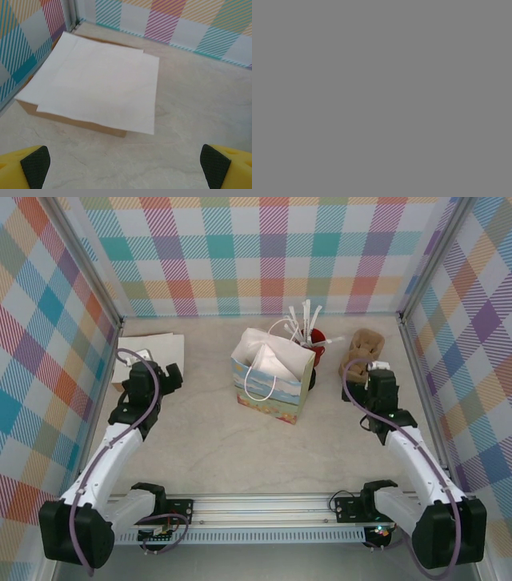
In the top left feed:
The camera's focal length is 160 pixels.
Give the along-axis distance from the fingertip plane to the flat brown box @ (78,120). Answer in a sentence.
In the gripper's forward direction, the gap from the tips to the flat brown box @ (78,120) measures 0.139 meters.
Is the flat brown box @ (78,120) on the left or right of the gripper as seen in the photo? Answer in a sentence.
Compared with the jaws, the flat brown box @ (78,120) is off to the left.
